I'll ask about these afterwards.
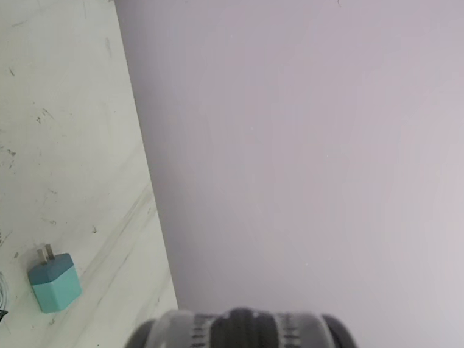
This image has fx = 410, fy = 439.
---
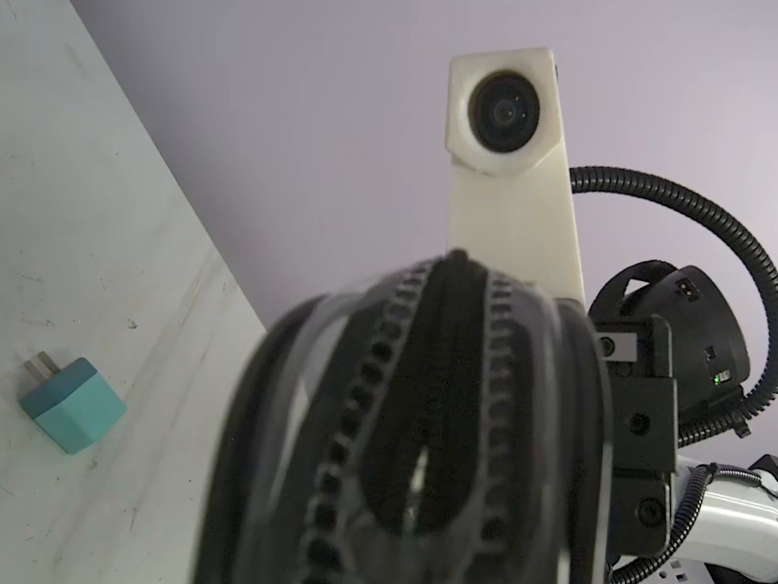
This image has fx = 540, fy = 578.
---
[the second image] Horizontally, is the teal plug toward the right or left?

Left.

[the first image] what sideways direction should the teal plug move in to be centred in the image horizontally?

Right.

